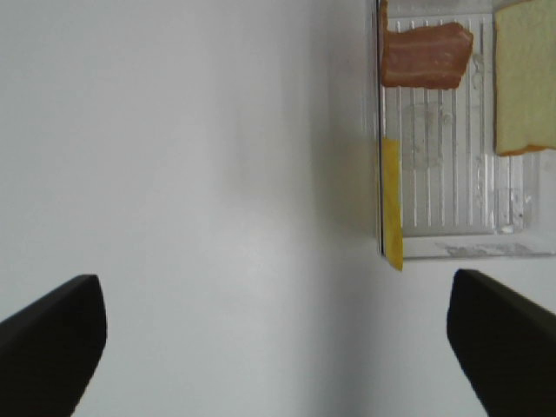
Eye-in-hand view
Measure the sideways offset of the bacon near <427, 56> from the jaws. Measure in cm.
right: 12.1

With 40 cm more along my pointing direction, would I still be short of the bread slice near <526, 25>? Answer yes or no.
no

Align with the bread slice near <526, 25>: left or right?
right

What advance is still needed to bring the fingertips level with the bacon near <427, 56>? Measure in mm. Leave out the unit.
245

